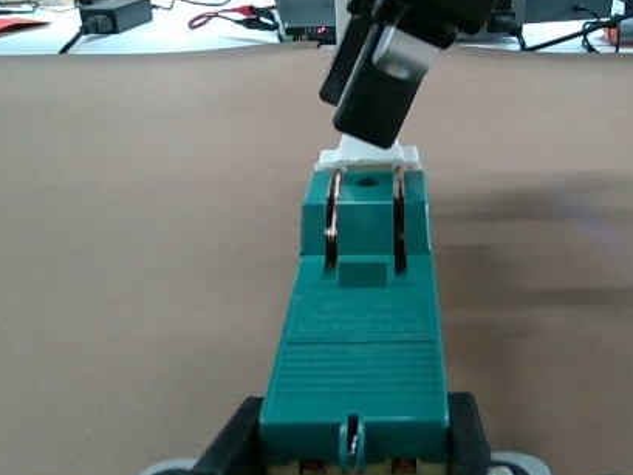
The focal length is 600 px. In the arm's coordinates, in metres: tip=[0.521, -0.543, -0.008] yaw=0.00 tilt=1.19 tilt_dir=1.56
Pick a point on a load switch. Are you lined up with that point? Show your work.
Load switch: pixel (362, 317)
Going straight down, the gripper lands at: (358, 426)
Gap right in the image ≈ 0.001 m
Gap up in the image ≈ 0.012 m
Image right, in the arm's axes = (cos(yaw), sin(yaw)) = (cos(0.00), sin(0.00)) = (1.000, 0.000)
Image up, in the arm's axes = (-sin(yaw), cos(yaw)) = (0.000, 1.000)
Move = gap right · image right + gap up · image up = 0.001 · (1.000, 0.000) + 0.012 · (0.000, 1.000) = (0.001, 0.012) m
Target = tip + move = (0.521, -0.543) + (0.001, 0.012) = (0.522, -0.531) m
Distance to move = √(0.001² + 0.012²) = 0.012 m
Lined up (within 0.02 m)? 0.012 < 0.02, so yes
